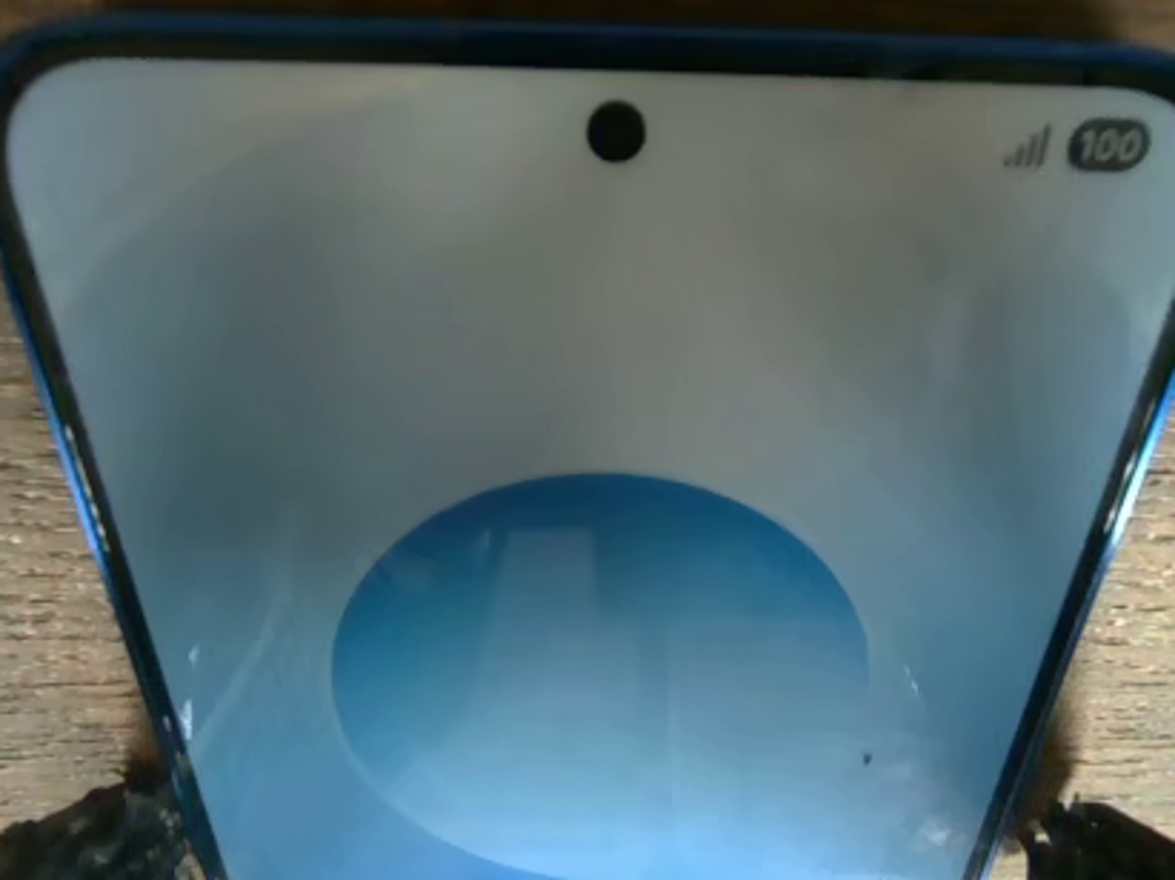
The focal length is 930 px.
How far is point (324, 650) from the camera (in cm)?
7.3
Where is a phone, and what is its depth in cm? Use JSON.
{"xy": [610, 352], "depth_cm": 6.0}
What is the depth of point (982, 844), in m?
0.088
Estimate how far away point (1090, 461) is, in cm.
6.6
